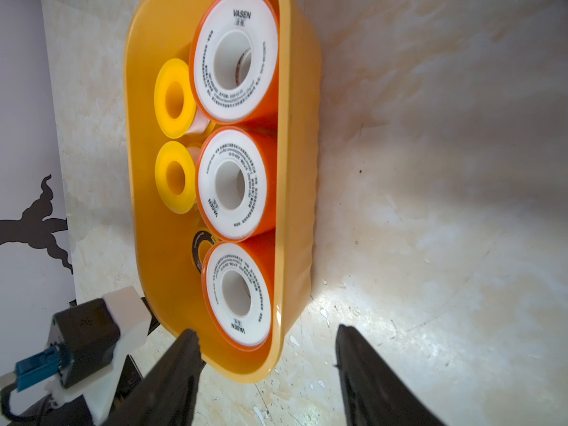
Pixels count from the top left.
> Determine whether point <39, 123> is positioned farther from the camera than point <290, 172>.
Yes.
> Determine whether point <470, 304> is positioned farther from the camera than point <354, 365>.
Yes.
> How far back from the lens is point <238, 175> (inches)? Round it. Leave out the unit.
7
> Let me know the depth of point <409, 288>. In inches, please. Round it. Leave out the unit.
6
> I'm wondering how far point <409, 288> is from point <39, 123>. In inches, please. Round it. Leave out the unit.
31
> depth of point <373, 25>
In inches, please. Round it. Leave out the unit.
6
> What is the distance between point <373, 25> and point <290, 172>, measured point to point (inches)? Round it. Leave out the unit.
4
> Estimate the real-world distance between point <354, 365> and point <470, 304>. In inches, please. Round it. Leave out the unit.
4
